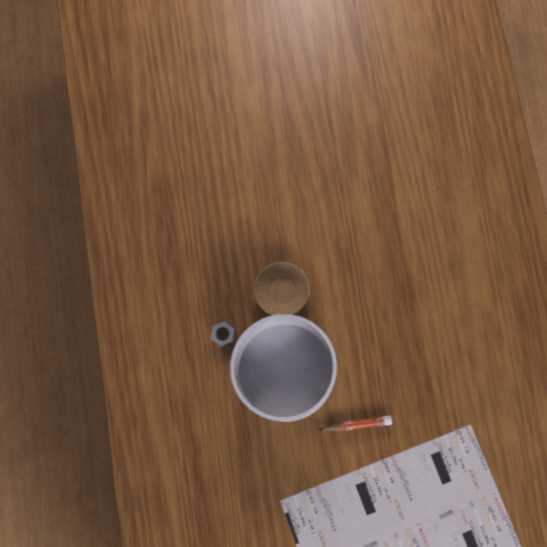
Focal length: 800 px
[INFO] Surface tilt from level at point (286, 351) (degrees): 0
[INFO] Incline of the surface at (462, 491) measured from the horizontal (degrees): 0
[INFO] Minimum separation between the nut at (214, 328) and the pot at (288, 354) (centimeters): 1.5
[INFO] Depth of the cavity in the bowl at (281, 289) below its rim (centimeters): 1.7
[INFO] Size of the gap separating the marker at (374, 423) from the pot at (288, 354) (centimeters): 2.4
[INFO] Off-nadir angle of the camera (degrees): 12
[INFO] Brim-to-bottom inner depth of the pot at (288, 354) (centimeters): 6.7
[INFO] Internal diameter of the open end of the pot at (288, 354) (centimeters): 13.8
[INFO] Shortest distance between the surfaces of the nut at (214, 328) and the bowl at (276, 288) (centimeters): 5.0
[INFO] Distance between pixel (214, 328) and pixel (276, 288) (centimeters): 10.9
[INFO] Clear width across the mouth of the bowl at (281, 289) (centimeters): 7.9
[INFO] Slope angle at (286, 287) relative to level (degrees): 1
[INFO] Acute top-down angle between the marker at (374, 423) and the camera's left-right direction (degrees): 7
